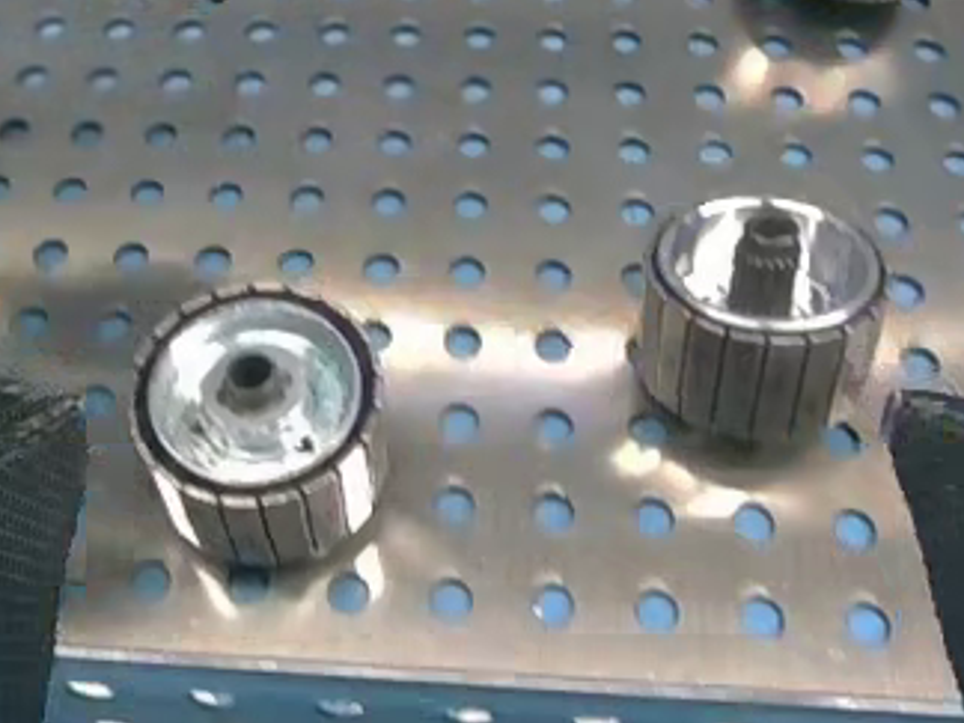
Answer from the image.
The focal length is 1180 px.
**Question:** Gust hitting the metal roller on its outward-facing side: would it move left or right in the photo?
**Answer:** right

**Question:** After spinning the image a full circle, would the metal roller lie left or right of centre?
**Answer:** left

